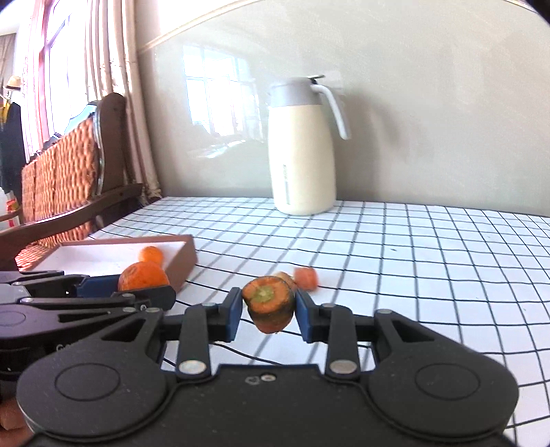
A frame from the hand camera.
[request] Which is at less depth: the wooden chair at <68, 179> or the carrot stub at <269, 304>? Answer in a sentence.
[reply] I'd say the carrot stub.
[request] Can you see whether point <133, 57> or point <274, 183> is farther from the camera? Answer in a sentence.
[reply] Point <133, 57> is more distant.
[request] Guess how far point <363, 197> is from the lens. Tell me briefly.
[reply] Estimated at 22.8in.
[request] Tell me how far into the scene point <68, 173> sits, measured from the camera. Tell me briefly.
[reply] About 30.3in from the camera.
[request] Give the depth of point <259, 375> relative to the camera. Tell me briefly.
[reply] About 2.2in.
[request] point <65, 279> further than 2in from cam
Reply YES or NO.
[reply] YES
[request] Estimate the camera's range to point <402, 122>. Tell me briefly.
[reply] Looks like 18.6in.
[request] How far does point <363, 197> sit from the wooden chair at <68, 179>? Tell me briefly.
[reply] Looks like 41.1in.
